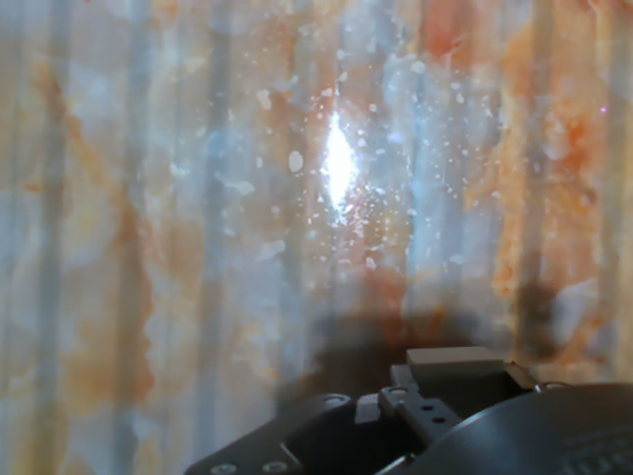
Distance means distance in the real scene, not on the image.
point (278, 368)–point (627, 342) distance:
0.201 m
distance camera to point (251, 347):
0.343 m
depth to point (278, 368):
0.342 m
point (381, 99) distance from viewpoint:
0.339 m
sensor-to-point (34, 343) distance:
0.347 m
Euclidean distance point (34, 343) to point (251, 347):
0.121 m
